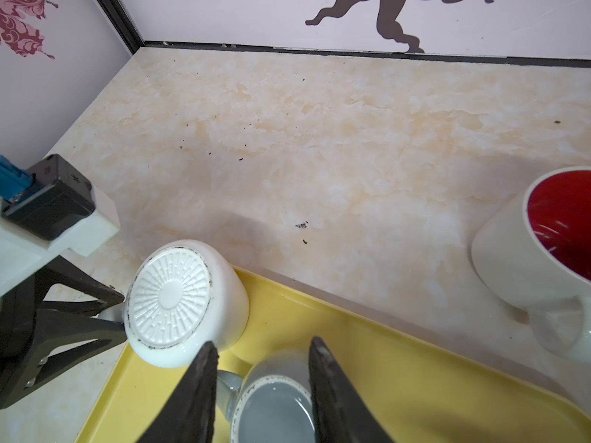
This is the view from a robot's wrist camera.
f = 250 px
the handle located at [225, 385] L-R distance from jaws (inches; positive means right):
-1.1
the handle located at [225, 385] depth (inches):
7.1
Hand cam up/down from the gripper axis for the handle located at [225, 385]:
down
